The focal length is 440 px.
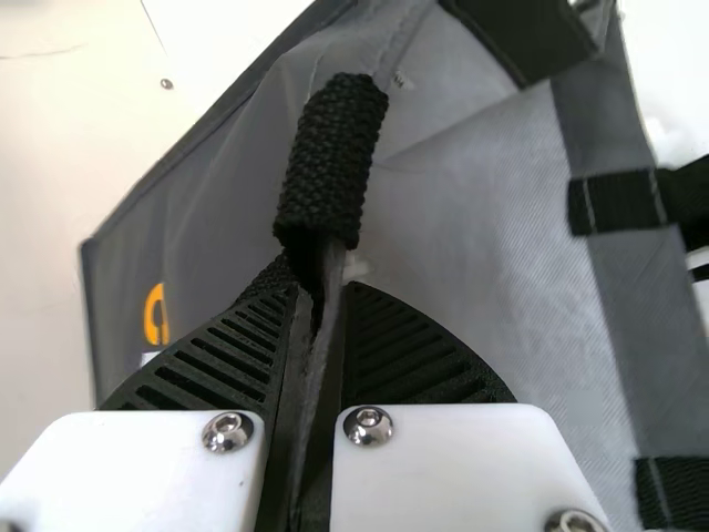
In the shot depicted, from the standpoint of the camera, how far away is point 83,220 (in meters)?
0.456

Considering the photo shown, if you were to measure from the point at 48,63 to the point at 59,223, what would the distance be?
0.205m

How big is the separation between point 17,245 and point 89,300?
8.4 centimetres

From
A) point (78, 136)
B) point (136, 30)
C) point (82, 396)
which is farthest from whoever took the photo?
point (136, 30)

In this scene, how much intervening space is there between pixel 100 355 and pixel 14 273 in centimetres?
11.2

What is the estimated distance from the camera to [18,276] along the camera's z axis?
0.408 metres

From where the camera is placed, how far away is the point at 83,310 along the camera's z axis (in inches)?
16.74

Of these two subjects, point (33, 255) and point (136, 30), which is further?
point (136, 30)

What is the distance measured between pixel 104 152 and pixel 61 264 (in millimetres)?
144

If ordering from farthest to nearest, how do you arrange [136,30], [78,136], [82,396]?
[136,30] → [78,136] → [82,396]

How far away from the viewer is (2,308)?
1.286 ft

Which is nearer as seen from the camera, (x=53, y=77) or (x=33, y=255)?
(x=33, y=255)

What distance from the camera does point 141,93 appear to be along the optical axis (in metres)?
0.547

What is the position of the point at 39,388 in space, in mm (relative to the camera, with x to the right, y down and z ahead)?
(-282, 110, 384)

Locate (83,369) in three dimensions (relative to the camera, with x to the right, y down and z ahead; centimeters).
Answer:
(-25.6, 9.8, 40.7)

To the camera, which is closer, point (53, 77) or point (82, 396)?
point (82, 396)

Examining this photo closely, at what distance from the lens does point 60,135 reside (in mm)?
476

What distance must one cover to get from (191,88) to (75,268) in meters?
0.292

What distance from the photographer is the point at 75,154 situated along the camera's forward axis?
47.7 centimetres

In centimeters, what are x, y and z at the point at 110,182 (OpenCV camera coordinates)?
(-27.5, -9.3, 48.5)

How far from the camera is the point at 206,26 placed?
2.023 ft

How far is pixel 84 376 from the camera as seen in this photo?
40.5cm

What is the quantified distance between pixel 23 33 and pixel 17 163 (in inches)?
6.90
